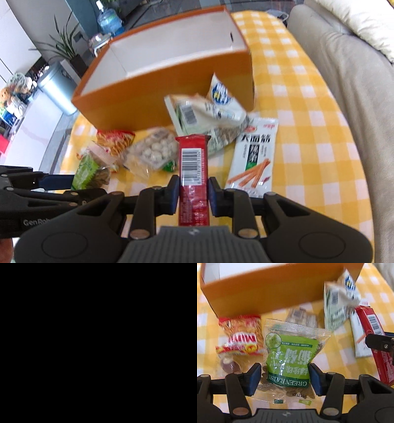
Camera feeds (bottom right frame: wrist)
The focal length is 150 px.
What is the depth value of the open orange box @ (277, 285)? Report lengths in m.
about 0.230 metres
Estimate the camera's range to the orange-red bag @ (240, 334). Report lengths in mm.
about 217 millimetres
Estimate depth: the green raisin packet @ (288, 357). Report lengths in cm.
about 14.0 centimetres
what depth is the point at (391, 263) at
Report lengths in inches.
about 18.2 inches
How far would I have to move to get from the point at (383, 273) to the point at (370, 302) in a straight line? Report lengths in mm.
about 296 millimetres
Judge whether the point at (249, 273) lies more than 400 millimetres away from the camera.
no
